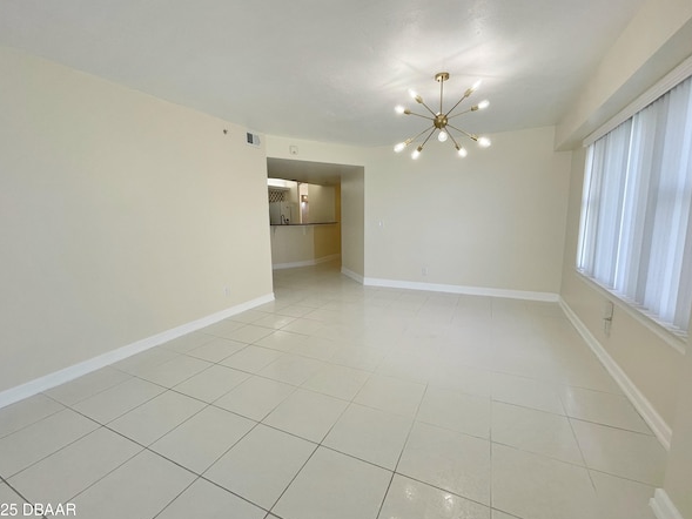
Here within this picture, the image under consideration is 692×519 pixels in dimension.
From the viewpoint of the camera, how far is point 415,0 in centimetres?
151

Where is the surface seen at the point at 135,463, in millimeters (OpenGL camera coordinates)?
(-1117, -1079, -1516)

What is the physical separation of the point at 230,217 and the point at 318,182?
13.6 feet

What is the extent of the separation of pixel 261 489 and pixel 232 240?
290 cm

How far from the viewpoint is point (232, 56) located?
2.04m

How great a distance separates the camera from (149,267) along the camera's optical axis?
9.20ft

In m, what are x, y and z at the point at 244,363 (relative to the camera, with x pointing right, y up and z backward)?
(-0.91, -0.93, -2.54)

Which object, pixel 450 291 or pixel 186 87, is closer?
pixel 186 87

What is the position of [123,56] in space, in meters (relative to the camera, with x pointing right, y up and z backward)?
(-1.63, 1.49, -2.02)

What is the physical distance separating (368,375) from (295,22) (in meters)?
2.53

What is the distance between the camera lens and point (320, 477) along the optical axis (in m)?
1.43

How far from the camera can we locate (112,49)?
194cm

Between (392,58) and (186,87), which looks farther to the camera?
(186,87)

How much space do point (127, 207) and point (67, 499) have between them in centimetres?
217

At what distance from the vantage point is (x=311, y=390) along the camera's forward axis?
83.9 inches

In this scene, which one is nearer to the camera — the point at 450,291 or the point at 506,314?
the point at 506,314

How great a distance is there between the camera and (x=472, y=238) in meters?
4.50

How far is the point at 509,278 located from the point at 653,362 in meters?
2.67

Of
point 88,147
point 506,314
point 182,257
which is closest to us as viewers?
point 88,147

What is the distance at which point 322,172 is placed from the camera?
5593mm

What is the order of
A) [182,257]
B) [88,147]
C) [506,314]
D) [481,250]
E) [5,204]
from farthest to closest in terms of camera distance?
[481,250] → [506,314] → [182,257] → [88,147] → [5,204]

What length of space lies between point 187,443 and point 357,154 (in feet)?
14.7

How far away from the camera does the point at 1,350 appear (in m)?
1.96
